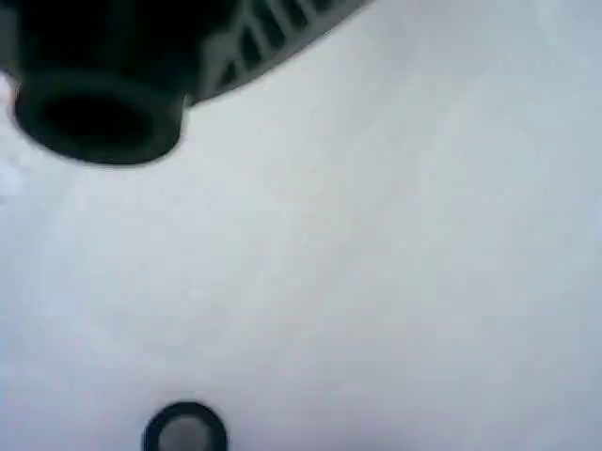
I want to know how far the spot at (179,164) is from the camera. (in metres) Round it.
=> Estimated at 0.26 m.
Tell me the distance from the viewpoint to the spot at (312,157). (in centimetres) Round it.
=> Maybe 26 cm.
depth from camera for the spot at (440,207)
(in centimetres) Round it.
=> 26 cm, roughly.
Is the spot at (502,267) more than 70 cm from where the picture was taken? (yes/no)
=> no
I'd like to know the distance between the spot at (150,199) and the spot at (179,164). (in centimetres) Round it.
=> 3 cm
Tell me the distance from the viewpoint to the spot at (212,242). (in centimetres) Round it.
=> Looks like 27 cm.
